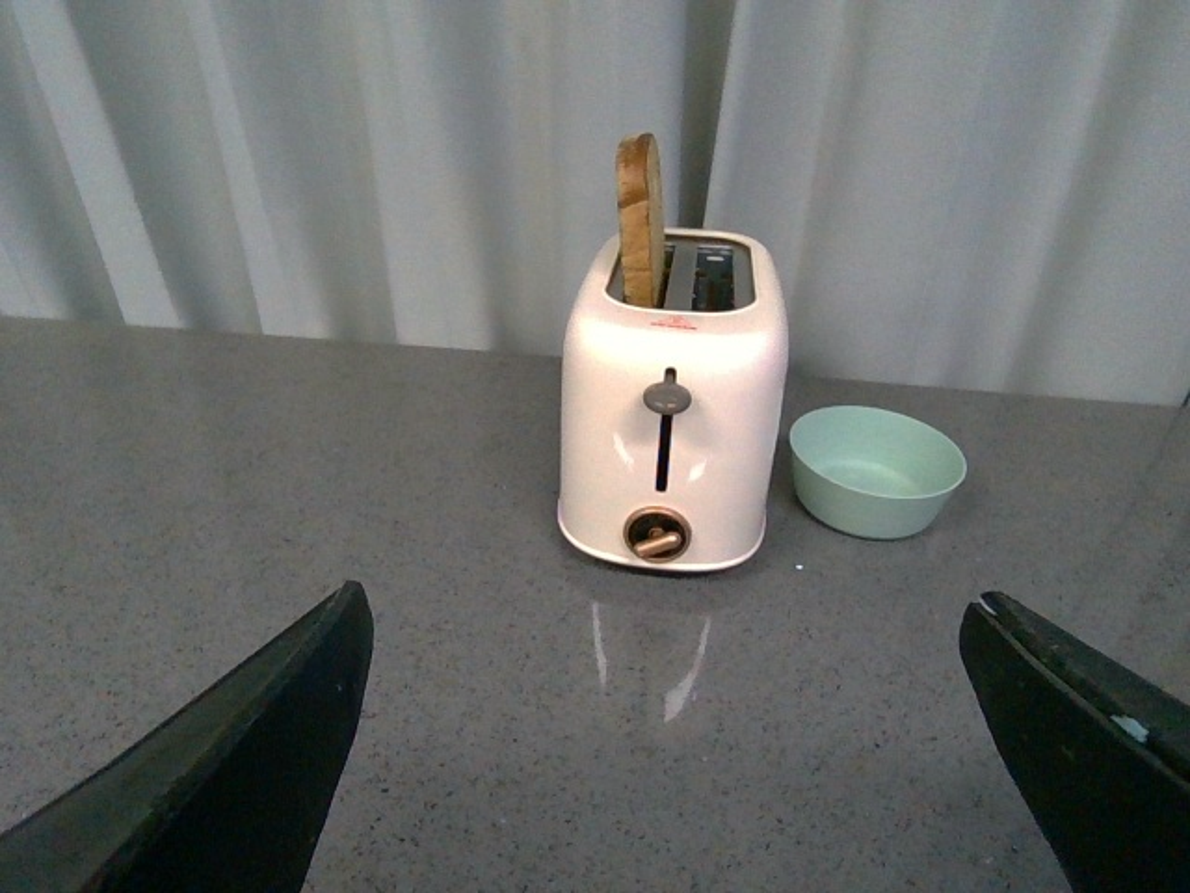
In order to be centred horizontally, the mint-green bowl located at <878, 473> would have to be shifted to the left.
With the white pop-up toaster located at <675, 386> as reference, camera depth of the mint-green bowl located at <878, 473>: farther.
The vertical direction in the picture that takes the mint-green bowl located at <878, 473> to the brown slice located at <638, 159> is up.
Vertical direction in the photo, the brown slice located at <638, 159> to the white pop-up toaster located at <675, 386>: down.
